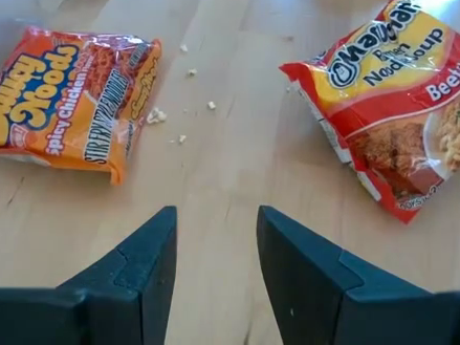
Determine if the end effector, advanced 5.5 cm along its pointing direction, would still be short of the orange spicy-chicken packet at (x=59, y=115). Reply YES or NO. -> YES
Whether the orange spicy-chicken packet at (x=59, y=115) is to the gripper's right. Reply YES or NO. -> NO
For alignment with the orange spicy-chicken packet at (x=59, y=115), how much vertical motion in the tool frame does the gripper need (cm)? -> Looks like 1 cm up.
